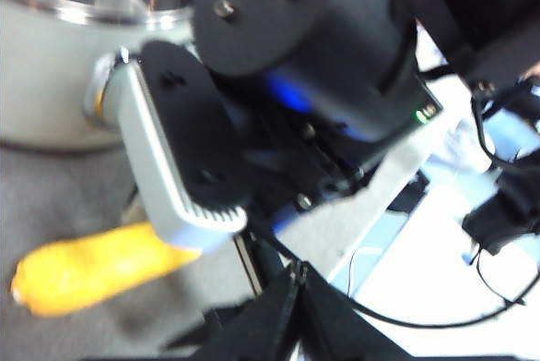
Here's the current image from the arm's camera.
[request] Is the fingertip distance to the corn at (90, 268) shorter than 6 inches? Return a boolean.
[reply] False
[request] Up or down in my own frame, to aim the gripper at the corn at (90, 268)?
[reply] Shift down.
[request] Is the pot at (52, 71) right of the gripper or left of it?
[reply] Pretty sure it's left.
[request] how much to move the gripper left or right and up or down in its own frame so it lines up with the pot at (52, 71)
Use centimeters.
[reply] Go 15.1 centimeters to the left and 4.9 centimeters up.
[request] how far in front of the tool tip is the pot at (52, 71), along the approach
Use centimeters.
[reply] About 16.1 centimeters, forward only.
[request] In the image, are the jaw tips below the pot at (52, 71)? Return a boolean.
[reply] True.
